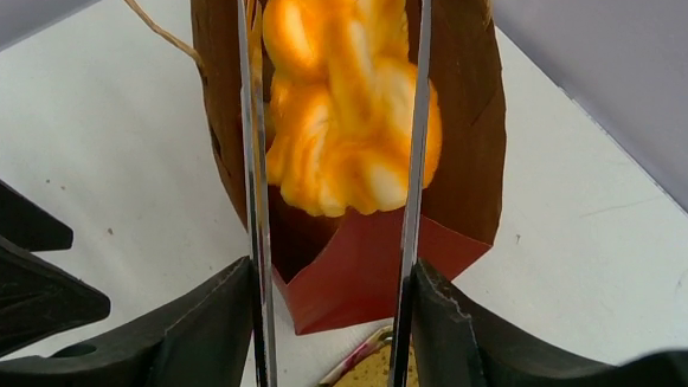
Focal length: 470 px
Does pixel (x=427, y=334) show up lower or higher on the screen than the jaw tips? lower
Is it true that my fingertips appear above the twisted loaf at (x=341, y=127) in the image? no
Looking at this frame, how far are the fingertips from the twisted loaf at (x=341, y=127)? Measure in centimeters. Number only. 4.9
